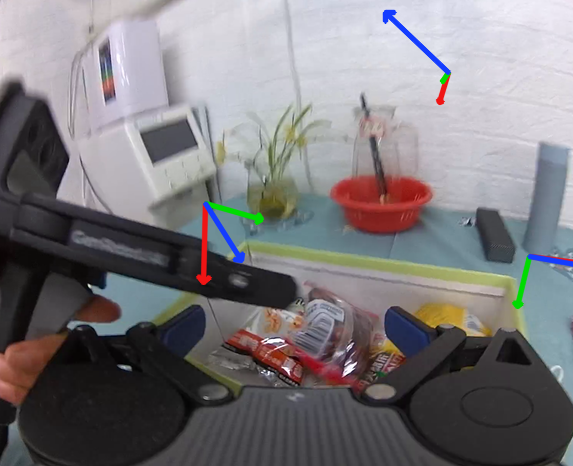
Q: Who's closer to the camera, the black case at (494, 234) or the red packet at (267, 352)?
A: red packet
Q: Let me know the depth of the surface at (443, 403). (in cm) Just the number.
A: 4.6
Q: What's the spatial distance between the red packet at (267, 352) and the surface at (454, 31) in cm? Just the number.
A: 58.9
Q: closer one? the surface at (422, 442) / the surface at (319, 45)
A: surface at (422, 442)
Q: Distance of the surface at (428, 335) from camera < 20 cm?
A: Yes
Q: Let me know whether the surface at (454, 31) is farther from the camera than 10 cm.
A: Yes
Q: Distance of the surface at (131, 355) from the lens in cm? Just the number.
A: 7.2
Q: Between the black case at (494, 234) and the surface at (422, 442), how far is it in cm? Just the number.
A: 44.2
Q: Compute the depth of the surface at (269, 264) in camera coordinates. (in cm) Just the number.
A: 31.2
